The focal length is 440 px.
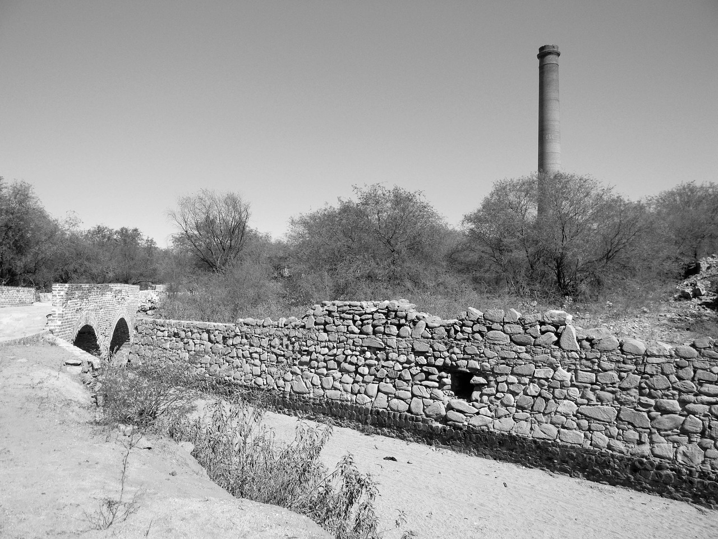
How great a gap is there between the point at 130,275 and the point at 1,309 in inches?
931

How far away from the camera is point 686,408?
241 inches

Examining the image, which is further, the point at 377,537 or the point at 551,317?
the point at 551,317

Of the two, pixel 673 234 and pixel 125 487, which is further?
pixel 673 234

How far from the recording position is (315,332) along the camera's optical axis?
953 centimetres

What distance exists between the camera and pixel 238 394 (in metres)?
9.36

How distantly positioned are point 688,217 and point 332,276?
17.9 meters

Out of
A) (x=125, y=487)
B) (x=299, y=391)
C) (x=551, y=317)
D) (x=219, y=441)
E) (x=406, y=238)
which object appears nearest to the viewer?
(x=125, y=487)

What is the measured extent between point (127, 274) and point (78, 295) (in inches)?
1168

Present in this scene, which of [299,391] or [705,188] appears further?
[705,188]

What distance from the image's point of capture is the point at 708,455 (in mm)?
5922

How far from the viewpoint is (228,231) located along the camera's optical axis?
1267 inches

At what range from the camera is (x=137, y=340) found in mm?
11781

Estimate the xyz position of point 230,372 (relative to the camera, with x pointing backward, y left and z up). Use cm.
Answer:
(-1045, 302, -242)

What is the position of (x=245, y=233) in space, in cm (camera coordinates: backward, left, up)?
(-3278, 834, 267)

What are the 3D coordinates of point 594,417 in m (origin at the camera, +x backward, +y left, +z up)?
(-6.66, -3.53, -2.22)

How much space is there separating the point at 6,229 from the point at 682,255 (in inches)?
1413

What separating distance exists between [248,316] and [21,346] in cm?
690

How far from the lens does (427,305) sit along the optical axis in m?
12.8

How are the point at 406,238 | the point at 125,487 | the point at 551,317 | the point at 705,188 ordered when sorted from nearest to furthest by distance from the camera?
the point at 125,487 < the point at 551,317 < the point at 406,238 < the point at 705,188

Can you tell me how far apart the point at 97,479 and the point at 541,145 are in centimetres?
2381

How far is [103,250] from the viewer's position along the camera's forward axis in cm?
3800

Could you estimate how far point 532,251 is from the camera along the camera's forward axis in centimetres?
1708
